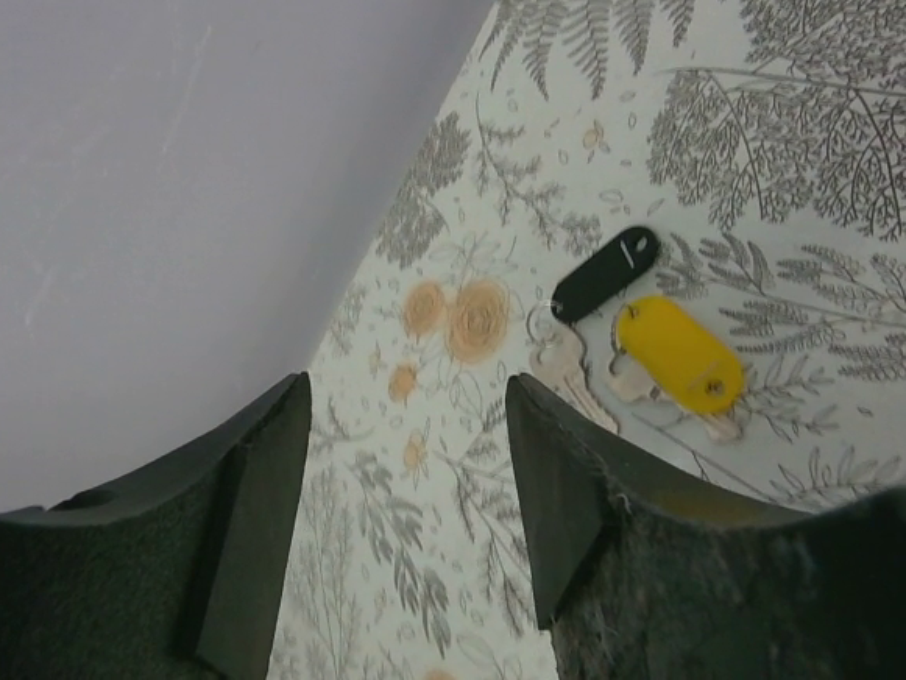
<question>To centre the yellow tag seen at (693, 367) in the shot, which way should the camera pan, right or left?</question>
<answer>right</answer>
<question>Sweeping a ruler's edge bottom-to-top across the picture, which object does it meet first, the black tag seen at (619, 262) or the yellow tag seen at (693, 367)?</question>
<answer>the yellow tag</answer>
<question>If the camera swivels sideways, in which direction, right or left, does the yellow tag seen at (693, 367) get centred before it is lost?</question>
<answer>right</answer>
